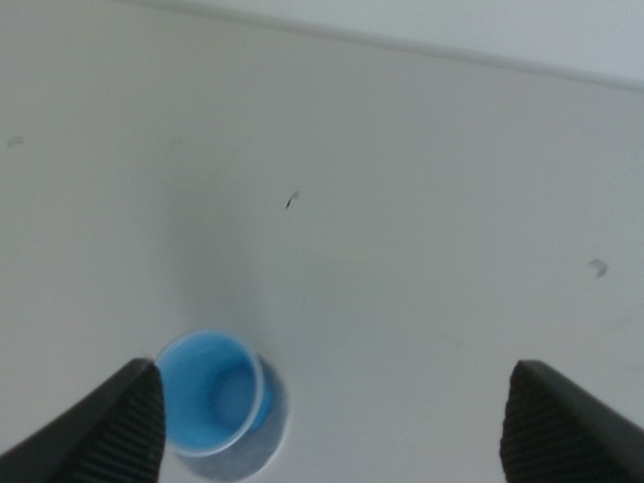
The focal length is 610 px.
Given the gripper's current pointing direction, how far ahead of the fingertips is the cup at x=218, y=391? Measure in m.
0.253 m
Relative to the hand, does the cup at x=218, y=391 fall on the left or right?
left
